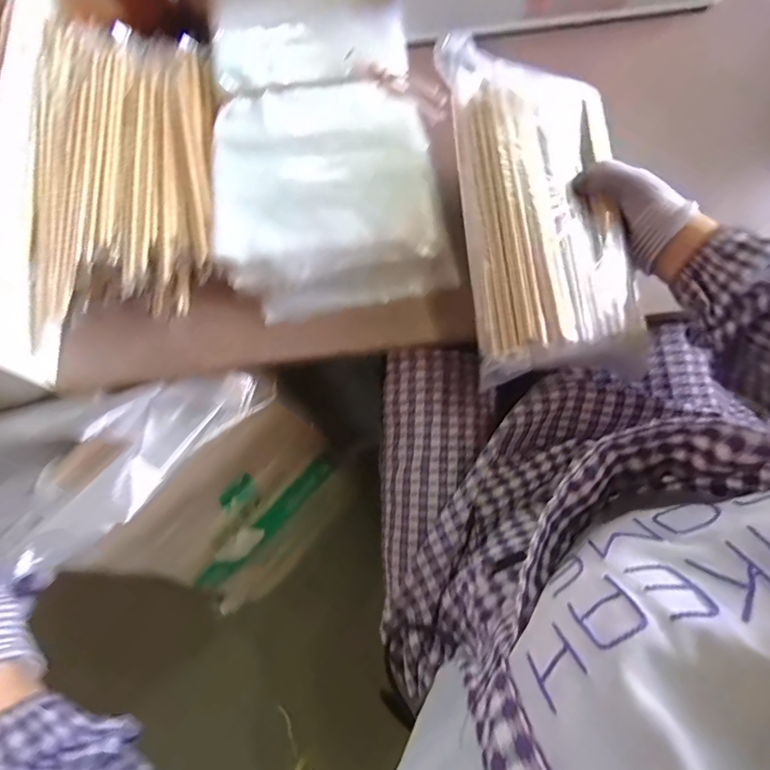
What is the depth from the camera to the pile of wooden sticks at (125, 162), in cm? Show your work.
Edges: (51, 18), (38, 342)
Real size across the view ≈ 33.3 cm
Size in the image = sqrt((51 - 38)^2 + (342 - 18)^2) = 324 px
Focal length ≈ 450 px
Depth = focal length * real size / size in the image = 450 * 33.3 / 324 = 46.2 cm
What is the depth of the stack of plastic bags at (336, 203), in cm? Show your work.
Edges: (213, 258), (455, 258)
Real size across the view ≈ 25.2 cm
Size in the image = 455 - 213 = 242 px
Depth = focal length * real size / size in the image = 450 * 25.2 / 242 = 46.9 cm
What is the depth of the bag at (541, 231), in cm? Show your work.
Edges: (467, 33), (519, 376)
Real size across the view ≈ 30.5 cm
Size in the image = sqrt((519 - 467)^2 + (376 - 33)^2) = 347 px
Depth = focal length * real size / size in the image = 450 * 30.5 / 347 = 39.6 cm
